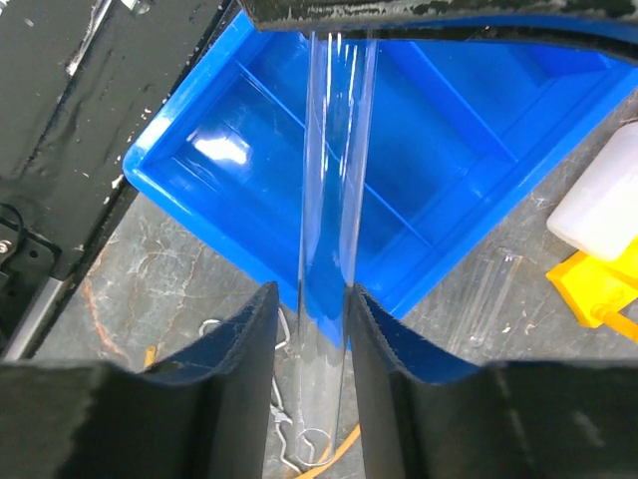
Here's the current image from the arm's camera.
**What's the range from the camera to pixel (284, 322)? (Unit: mm) No need to be exact. Just the number.**
353

**Please report the distance between the lens and pixel (245, 129). (Unit: mm) No need to be exact. Just the number.**
296

**what is distance of pixel (373, 301) to the camera
(Unit: mm) No need to be exact. Just the number.**
121

**What's the depth to pixel (469, 305)? (Unit: mm) No need to be exact. Just the number.**
371

**What depth would a depth sensor at the camera report for pixel (255, 261)? (Unit: mm) No need to be exact. Just the number.**
245

**what depth is pixel (357, 462) at
(Unit: mm) No need to be exact. Just the number.**
415

**Report the depth value at pixel (610, 314). (Unit: mm) No need to be exact. Just the number.**
353

**Please determine how far apart pixel (373, 301) and pixel (469, 305) are. (Unit: mm) No need to be exact. Just the number.**
284

